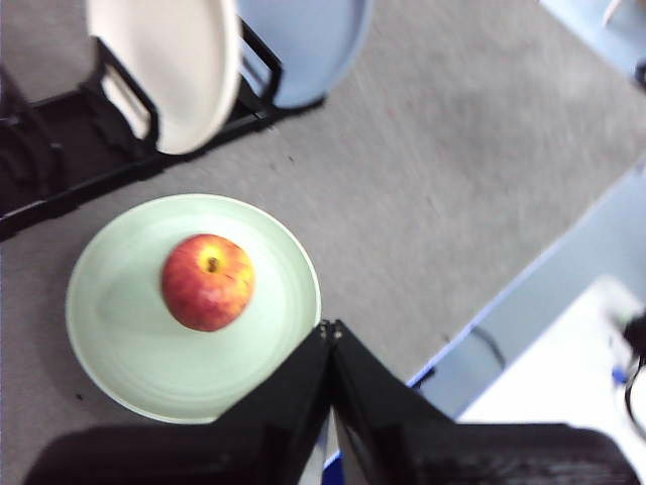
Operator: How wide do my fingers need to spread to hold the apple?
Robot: 74 millimeters.
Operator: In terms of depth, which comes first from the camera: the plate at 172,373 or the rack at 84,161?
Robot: The plate.
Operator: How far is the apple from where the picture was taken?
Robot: 345 millimeters.
